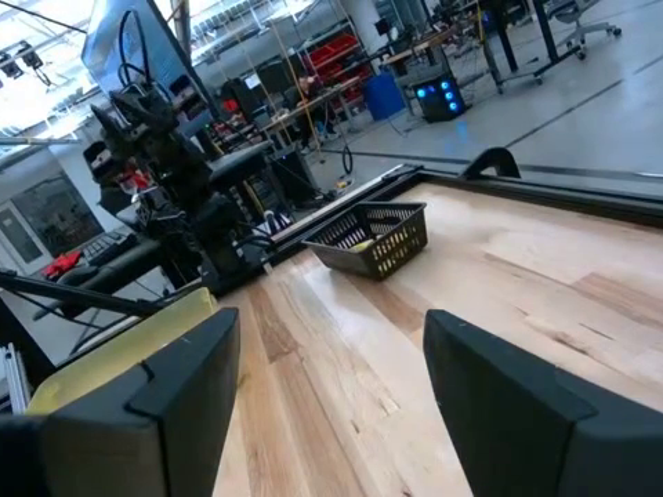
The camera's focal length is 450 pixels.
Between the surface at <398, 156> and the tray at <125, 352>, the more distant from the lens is the surface at <398, 156>.
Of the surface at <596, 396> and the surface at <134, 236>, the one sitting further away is the surface at <134, 236>.
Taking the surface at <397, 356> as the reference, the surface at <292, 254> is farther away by 0.367 m.
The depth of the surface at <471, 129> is 4.224 m.
